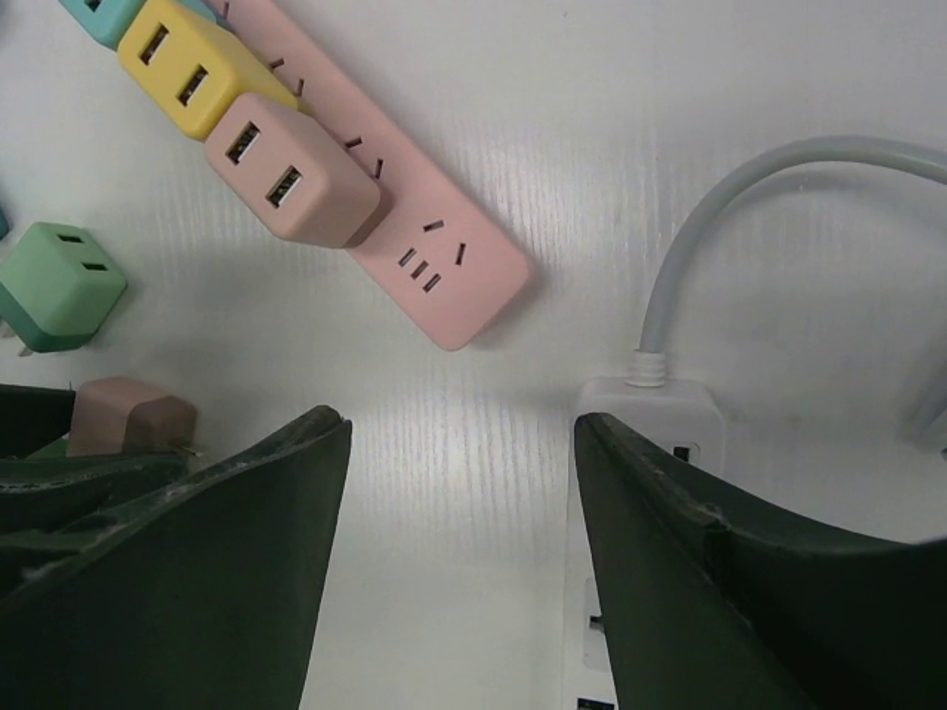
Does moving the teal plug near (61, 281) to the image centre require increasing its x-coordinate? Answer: yes
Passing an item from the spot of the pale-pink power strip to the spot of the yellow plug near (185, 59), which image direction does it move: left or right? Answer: left
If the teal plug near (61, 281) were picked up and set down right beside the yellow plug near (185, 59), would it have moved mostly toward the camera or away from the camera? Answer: toward the camera
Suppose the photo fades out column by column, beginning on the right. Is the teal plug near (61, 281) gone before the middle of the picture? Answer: no
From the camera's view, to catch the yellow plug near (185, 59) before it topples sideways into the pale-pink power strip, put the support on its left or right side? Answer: right
